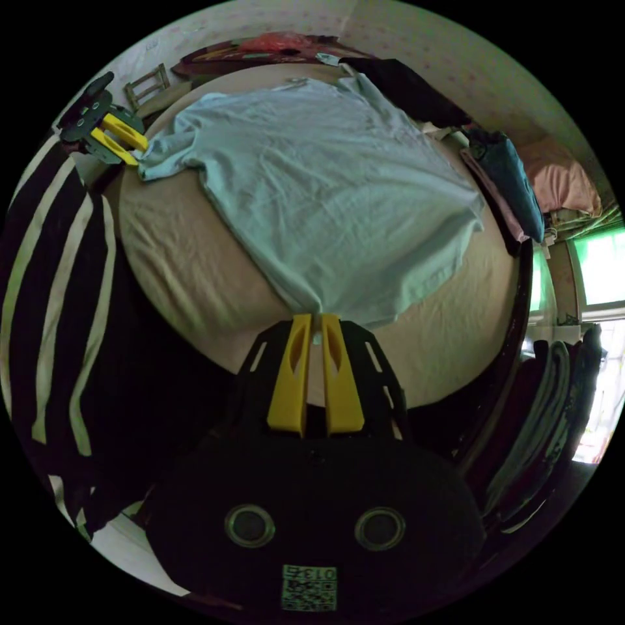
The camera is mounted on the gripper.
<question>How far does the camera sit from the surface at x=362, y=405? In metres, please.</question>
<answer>0.065 metres</answer>
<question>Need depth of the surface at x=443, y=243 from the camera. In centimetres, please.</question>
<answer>21.0 centimetres</answer>
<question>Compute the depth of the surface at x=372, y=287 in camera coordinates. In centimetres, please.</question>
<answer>19.2 centimetres</answer>
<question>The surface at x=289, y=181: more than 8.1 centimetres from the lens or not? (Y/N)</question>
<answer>Y</answer>
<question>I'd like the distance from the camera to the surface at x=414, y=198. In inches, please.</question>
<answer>8.4 inches</answer>
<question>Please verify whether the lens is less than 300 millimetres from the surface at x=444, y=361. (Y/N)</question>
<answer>Y</answer>
